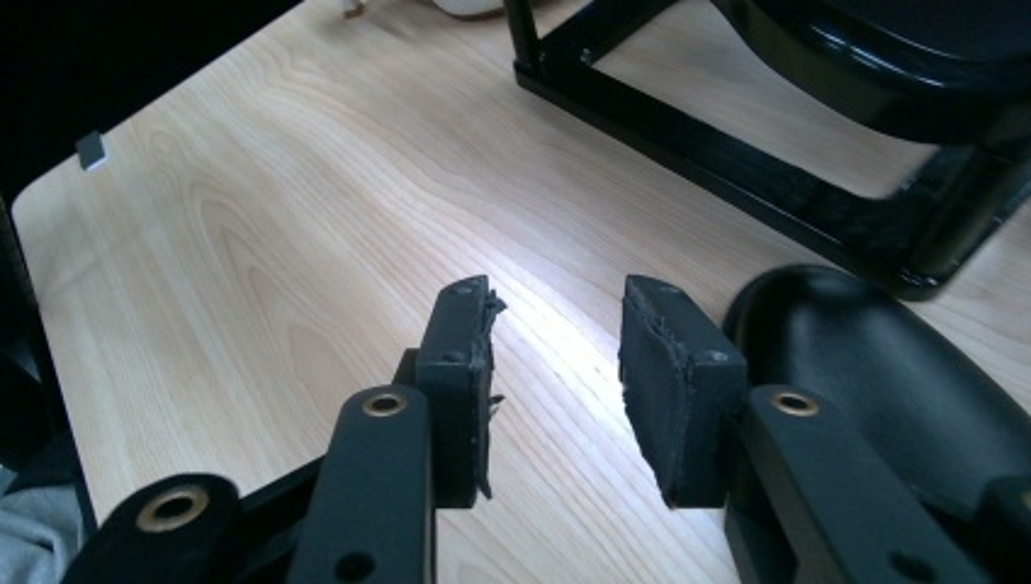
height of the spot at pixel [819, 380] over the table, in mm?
45 millimeters
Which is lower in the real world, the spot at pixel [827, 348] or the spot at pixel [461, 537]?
the spot at pixel [461, 537]
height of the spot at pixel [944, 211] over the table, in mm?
43 millimeters
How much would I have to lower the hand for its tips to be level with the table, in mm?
122 millimeters
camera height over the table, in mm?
220 millimeters
